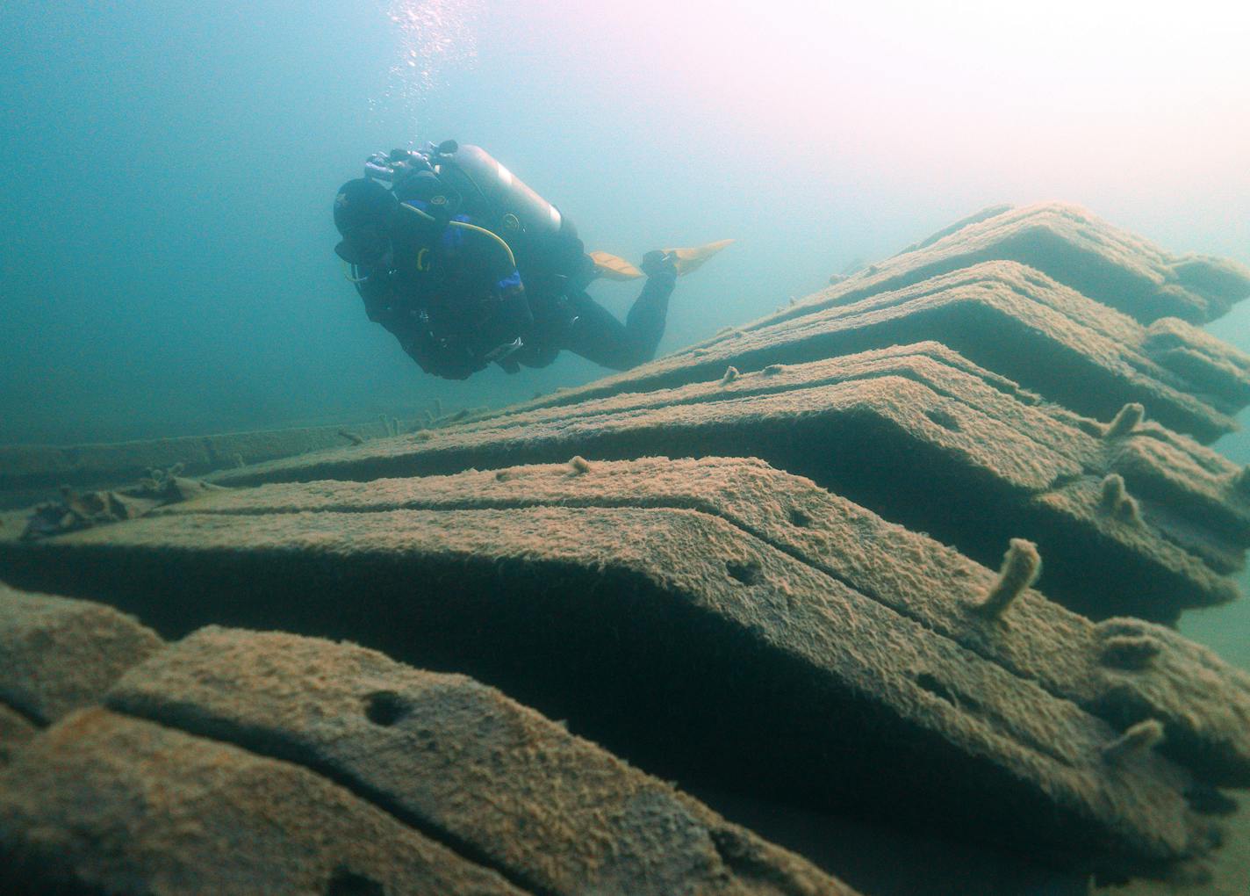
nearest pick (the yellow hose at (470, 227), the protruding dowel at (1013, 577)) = the protruding dowel
